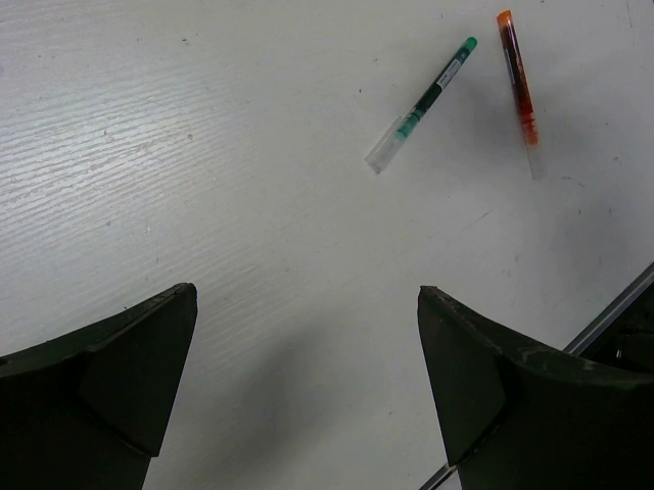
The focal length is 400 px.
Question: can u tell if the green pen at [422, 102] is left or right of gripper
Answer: right

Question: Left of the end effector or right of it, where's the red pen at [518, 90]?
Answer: right

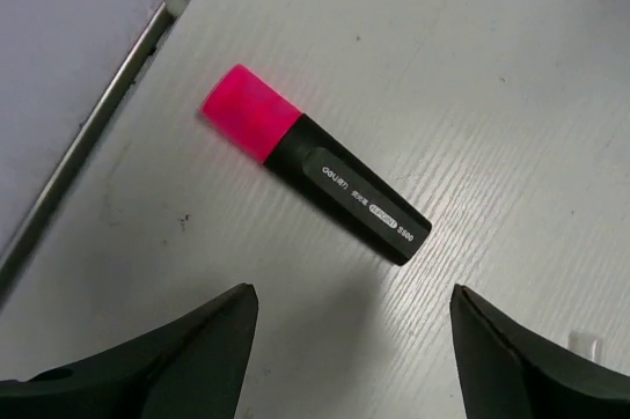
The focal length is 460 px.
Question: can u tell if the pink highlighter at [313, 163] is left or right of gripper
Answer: left

